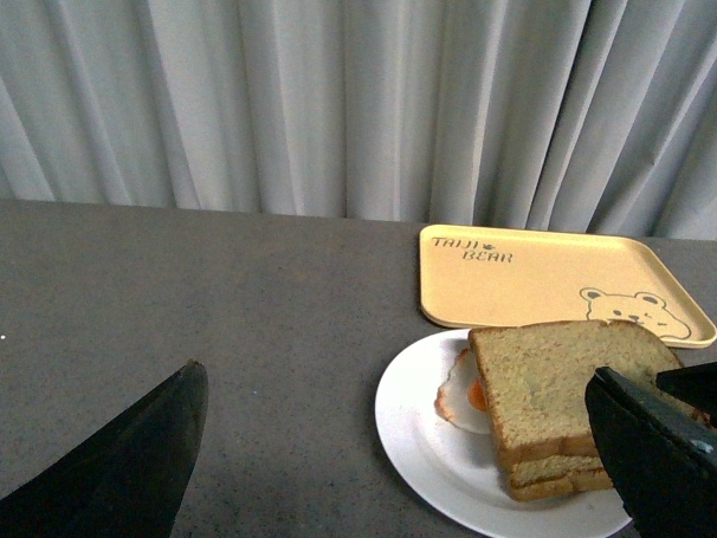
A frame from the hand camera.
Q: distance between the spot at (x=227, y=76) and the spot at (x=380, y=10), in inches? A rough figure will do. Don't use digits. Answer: Nine inches.
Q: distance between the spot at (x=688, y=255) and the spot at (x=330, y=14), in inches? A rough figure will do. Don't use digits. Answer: Twenty-two inches.
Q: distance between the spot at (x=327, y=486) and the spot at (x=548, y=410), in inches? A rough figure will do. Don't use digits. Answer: Six inches.
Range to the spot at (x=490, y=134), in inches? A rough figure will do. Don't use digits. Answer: Twenty-six inches.
